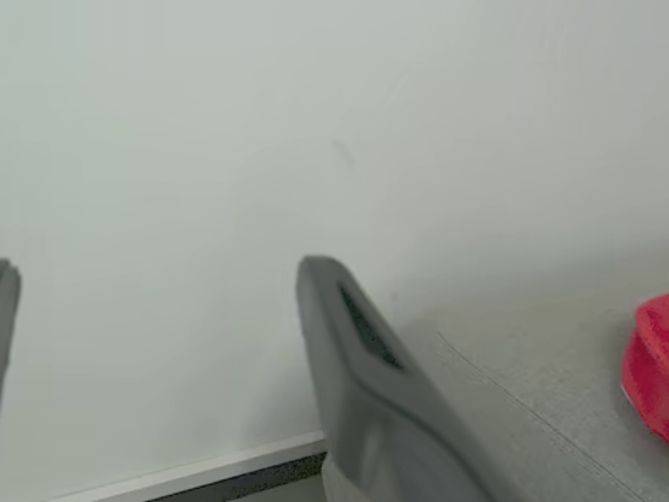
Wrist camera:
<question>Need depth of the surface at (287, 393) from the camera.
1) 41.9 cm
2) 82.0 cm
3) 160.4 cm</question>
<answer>2) 82.0 cm</answer>
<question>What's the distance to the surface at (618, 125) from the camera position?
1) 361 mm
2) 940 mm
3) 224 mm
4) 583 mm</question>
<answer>2) 940 mm</answer>
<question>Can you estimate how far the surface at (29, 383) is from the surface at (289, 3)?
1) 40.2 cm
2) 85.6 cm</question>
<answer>1) 40.2 cm</answer>
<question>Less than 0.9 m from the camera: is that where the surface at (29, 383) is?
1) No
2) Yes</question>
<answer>2) Yes</answer>
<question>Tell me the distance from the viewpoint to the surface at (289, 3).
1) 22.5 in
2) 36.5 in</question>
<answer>1) 22.5 in</answer>
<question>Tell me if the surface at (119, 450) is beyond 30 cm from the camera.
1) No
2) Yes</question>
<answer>2) Yes</answer>
